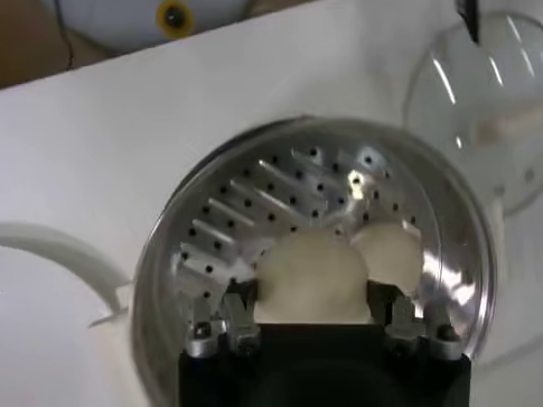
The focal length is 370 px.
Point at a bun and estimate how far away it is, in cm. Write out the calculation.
Pixel: (393, 251)
Opposite edges: (356, 238), (421, 266)
Apparent size = √((421 − 356)² + (266 − 238)²) = 71 px
Actual size ≈ 6.6 cm
Depth = focal length × actual size / apparent size = 370 × 6.6 / 71 = 34.4 cm
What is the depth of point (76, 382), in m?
0.46
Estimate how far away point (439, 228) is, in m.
0.33
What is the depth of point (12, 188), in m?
0.41
